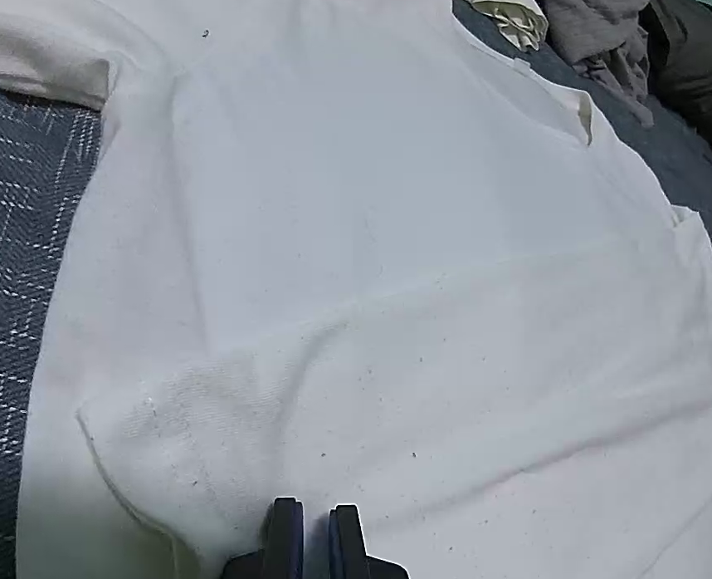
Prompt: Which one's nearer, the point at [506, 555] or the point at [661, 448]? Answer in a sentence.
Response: The point at [506, 555] is nearer.

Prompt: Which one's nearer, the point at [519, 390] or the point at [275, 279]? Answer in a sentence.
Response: The point at [275, 279] is nearer.

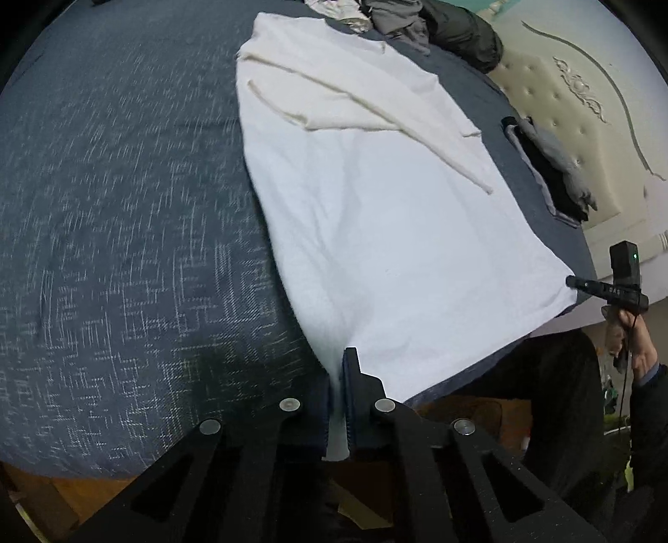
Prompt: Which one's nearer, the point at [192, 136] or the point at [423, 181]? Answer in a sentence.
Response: The point at [192, 136] is nearer.

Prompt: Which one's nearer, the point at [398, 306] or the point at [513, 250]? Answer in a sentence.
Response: The point at [398, 306] is nearer.

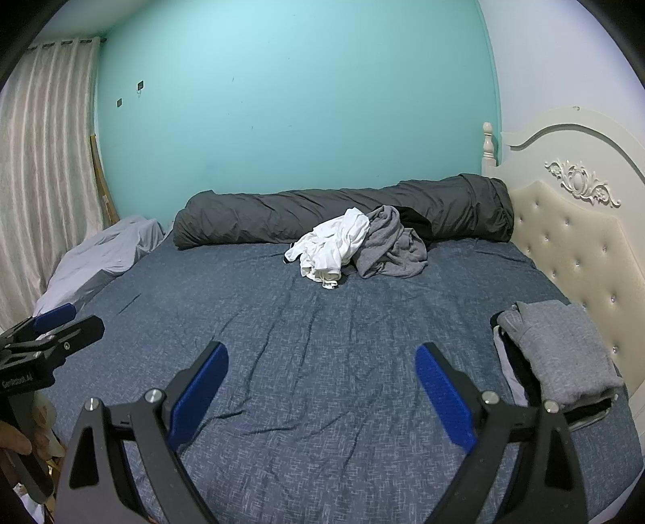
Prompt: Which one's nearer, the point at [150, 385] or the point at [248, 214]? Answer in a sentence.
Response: The point at [150, 385] is nearer.

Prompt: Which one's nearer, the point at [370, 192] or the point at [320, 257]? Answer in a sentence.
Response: The point at [320, 257] is nearer.

